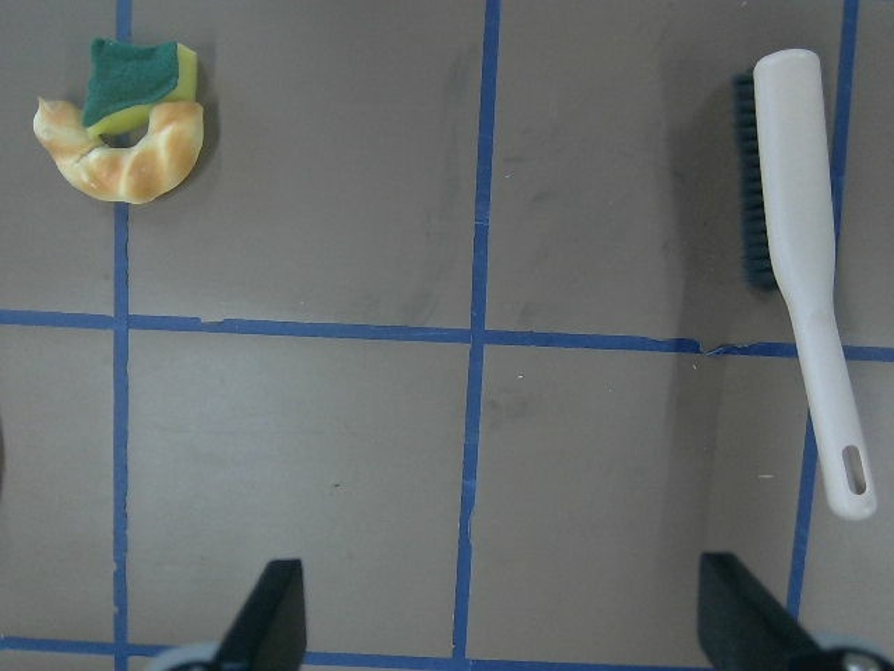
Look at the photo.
**Question:** How much farther forward along the gripper's axis is the croissant than the fingertips? A rough figure will do.
**Answer:** Looks like 264 mm.

**Question:** How much farther forward along the gripper's axis is the brush than the fingertips? A rough figure will do.
**Answer:** Looks like 236 mm.

**Question:** tell me up or down in the wrist image to point at the brush
**Answer:** Up, in its own frame.

**Question:** Could you tell me how far to the left or right the croissant is from the fingers? A rough figure will do.
**Answer:** Roughly 207 mm to the left.

